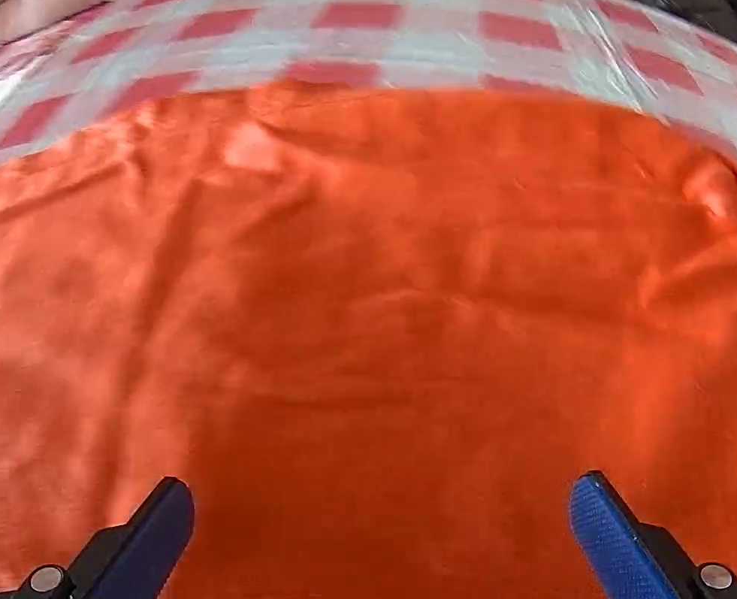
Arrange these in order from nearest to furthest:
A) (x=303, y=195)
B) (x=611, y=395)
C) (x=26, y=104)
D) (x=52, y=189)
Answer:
(x=611, y=395), (x=303, y=195), (x=52, y=189), (x=26, y=104)

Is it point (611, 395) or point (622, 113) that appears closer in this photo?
point (611, 395)

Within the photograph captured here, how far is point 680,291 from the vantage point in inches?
5.87

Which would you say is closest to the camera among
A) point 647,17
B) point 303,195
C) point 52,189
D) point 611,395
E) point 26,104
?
point 611,395

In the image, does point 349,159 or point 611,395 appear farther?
point 349,159

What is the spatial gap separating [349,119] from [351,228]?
0.06 meters

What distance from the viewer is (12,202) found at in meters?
0.20

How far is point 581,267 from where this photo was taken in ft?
0.51

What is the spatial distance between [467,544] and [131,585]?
0.284 ft

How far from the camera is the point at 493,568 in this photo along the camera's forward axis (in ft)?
0.35

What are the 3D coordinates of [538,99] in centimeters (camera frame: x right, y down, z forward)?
(7.7, -9.5, 19.2)

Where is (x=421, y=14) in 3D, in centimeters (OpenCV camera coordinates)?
(3.5, -20.7, 28.8)

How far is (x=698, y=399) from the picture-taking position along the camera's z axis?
0.418 ft

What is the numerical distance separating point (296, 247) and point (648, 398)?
133 millimetres

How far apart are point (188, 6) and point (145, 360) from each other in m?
0.36

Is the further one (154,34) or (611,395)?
(154,34)

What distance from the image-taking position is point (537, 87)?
0.758 feet

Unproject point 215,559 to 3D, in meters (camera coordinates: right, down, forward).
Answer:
(-0.044, 0.072, 0.112)

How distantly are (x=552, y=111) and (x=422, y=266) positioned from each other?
0.339ft

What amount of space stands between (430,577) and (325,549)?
0.097ft

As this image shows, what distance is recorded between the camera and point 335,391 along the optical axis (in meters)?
0.14

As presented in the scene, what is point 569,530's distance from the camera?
0.11 m

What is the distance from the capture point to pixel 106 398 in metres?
0.14
